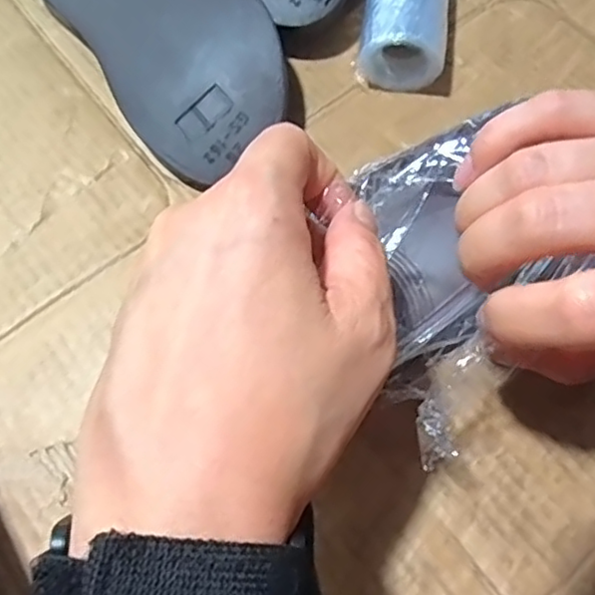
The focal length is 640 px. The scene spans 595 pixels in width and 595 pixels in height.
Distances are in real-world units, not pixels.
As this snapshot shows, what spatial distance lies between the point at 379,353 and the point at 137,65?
213 millimetres

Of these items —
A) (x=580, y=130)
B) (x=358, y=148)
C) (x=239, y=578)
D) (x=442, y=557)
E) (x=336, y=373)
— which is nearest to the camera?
(x=239, y=578)

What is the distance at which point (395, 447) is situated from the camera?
268mm

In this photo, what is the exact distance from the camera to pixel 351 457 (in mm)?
265

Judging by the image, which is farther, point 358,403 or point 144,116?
point 144,116

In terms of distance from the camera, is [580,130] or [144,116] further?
[144,116]

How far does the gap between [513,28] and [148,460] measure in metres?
0.316

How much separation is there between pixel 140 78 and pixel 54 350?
13.7 cm

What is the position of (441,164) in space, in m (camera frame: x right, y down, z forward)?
(0.060, -0.055, 0.264)

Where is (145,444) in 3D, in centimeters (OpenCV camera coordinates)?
(-3.5, 3.4, 14.9)

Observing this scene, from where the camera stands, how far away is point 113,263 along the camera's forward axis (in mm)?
294

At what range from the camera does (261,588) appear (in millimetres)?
138

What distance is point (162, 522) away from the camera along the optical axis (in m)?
0.141

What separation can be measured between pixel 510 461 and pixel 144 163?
21.8 centimetres

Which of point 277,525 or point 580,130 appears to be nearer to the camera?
point 277,525

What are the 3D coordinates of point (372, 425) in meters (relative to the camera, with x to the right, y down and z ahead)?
(0.031, 0.053, 0.270)

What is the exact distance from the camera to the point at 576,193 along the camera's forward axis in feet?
0.574

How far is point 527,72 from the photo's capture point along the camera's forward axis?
33.5 cm

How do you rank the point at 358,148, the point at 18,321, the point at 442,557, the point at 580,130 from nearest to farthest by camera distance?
the point at 580,130, the point at 442,557, the point at 18,321, the point at 358,148

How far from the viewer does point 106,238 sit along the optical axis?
0.984 ft

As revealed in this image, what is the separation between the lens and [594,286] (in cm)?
16.4

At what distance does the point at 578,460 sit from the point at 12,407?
0.237 metres
